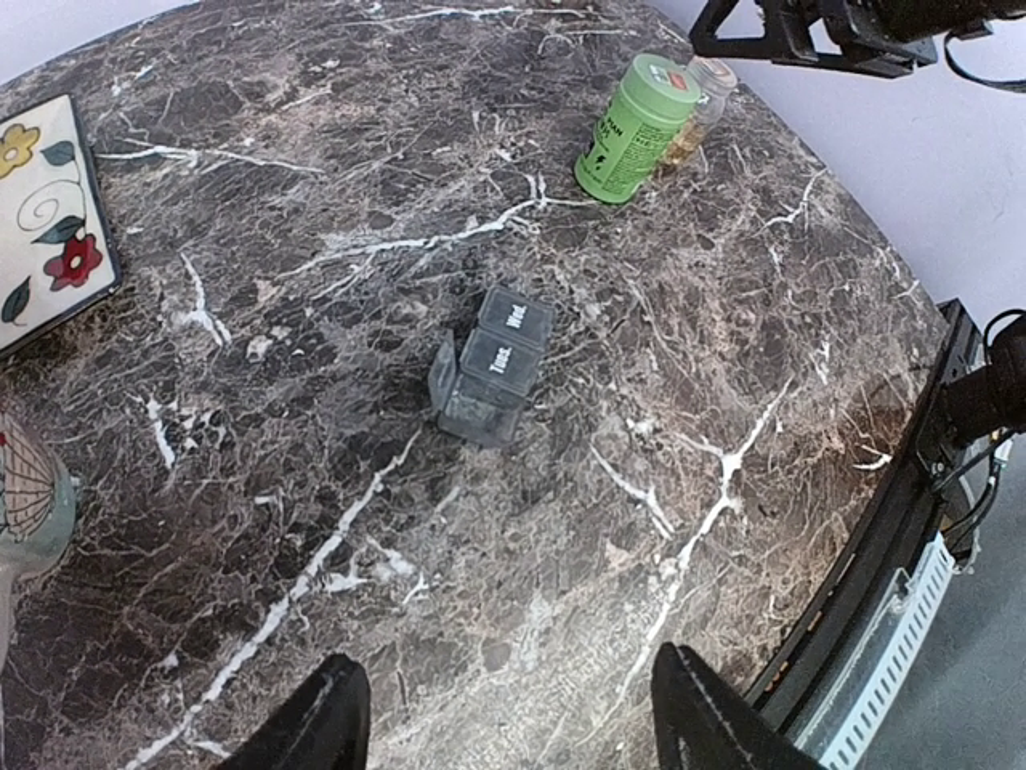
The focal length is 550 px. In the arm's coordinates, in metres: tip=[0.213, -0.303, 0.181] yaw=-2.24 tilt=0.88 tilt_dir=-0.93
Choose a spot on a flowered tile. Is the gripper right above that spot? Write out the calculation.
Flowered tile: pixel (58, 260)
Where the gripper would land: (407, 642)
Gap right in the image ≈ -0.228 m
Gap up in the image ≈ 0.185 m
Image right, in the arm's axes = (cos(yaw), sin(yaw)) = (cos(-2.24), sin(-2.24)) = (-0.620, -0.784)
Image up, in the arm's axes = (-sin(yaw), cos(yaw)) = (0.784, -0.620)
Move = gap right × image right + gap up × image up = -0.228 × (-0.620, -0.784) + 0.185 × (0.784, -0.620) = (0.286, 0.064) m
Goal = tip + move = (0.213, -0.303) + (0.286, 0.064) = (0.499, -0.239) m
Distance to move = √(0.286² + 0.064²) = 0.293 m
Lined up (within 0.02 m)? 0.293 ≥ 0.02, so no
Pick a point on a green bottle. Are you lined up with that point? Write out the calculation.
Green bottle: pixel (658, 95)
Where the gripper would land: (407, 642)
Gap right in the image ≈ 0.119 m
Gap up in the image ≈ 0.293 m
Image right, in the arm's axes = (cos(yaw), sin(yaw)) = (cos(-2.24), sin(-2.24)) = (-0.620, -0.784)
Image up, in the arm's axes = (-sin(yaw), cos(yaw)) = (0.784, -0.620)
Move = gap right × image right + gap up × image up = 0.119 × (-0.620, -0.784) + 0.293 × (0.784, -0.620) = (0.156, -0.275) m
Goal = tip + move = (0.213, -0.303) + (0.156, -0.275) = (0.369, -0.578) m
Distance to move = √(0.156² + (-0.275)²) = 0.316 m
Lined up (within 0.02 m)? 0.316 ≥ 0.02, so no
